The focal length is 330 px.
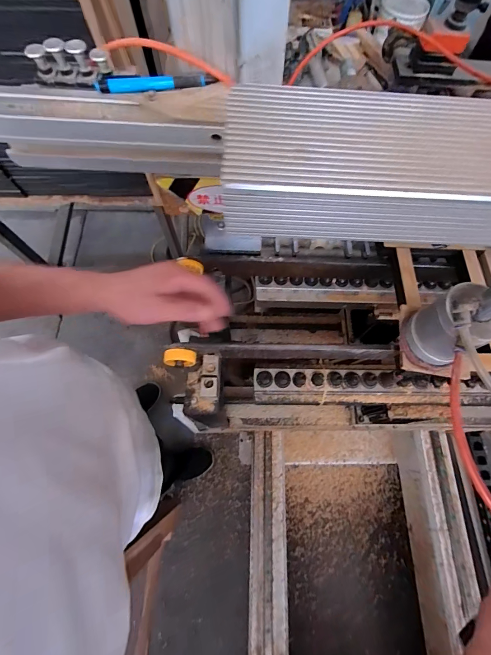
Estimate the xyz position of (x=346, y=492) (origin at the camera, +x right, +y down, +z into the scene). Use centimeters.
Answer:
(42.8, 66.5, 139.8)

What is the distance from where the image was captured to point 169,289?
0.366 metres

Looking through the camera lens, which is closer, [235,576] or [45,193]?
[45,193]

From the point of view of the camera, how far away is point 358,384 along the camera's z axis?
0.604m

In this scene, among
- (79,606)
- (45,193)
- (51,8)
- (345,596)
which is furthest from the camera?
(345,596)

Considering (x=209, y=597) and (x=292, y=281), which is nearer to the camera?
(x=292, y=281)

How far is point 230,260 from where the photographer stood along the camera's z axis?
1.828ft

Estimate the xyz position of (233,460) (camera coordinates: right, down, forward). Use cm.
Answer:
(-4.1, 54.2, 143.9)

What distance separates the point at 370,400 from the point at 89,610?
52.6cm

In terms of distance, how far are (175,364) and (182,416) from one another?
0.571 m

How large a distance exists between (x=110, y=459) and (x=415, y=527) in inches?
48.95

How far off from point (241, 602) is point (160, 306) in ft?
4.375

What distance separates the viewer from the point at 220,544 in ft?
4.372

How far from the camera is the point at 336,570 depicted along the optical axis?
1303 mm

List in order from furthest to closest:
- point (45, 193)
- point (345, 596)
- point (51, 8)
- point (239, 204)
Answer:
point (345, 596)
point (45, 193)
point (51, 8)
point (239, 204)

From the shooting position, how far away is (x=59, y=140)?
0.374m

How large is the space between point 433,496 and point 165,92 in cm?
133.4

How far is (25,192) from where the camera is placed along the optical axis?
1.026m

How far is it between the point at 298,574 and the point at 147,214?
1.880 metres

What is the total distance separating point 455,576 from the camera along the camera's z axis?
3.395 ft

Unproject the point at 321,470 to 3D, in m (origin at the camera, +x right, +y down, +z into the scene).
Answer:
(0.329, 0.582, 1.414)

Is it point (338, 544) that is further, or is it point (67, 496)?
point (338, 544)

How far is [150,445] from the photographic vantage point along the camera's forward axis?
0.573m
